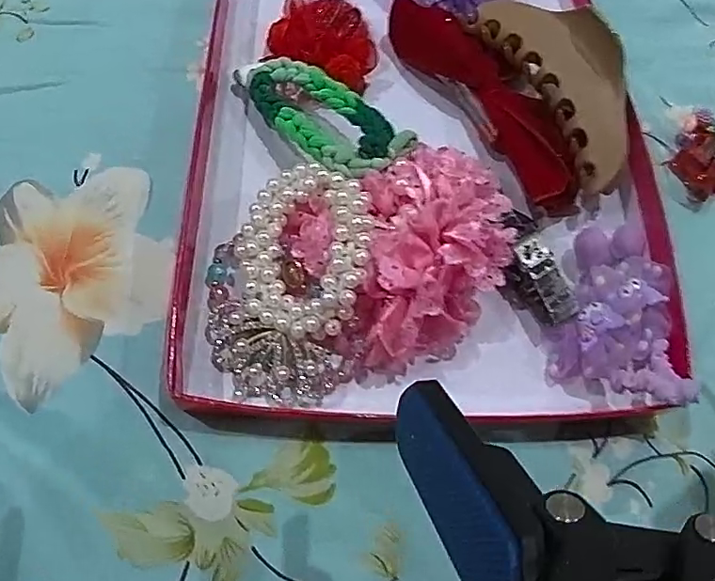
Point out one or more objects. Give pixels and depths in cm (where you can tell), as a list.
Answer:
- pearl bracelet [304, 261]
- red beaded hair clip [707, 153]
- green braided tie [312, 107]
- red-rimmed white tray [209, 168]: 23.8 cm

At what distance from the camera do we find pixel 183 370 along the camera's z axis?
20.6cm

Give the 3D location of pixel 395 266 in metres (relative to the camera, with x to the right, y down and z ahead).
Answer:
(0.013, -0.008, 0.204)

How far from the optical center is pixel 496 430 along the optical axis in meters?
0.214

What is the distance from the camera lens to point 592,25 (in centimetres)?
24.2

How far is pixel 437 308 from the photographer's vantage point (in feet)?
0.659

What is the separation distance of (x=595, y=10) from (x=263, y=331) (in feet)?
0.681

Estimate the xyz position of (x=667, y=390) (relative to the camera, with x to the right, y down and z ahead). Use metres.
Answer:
(0.126, 0.041, 0.206)

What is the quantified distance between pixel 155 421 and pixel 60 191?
11.5 centimetres

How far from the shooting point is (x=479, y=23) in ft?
0.907

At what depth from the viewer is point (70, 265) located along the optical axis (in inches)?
8.61

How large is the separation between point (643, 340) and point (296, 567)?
0.165m

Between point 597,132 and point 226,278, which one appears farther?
point 597,132

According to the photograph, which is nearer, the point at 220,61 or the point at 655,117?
the point at 220,61

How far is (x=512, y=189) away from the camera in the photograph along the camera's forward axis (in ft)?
0.866

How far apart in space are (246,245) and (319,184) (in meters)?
0.036

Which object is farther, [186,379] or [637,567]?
[186,379]

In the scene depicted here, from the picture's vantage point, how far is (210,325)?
0.217 metres
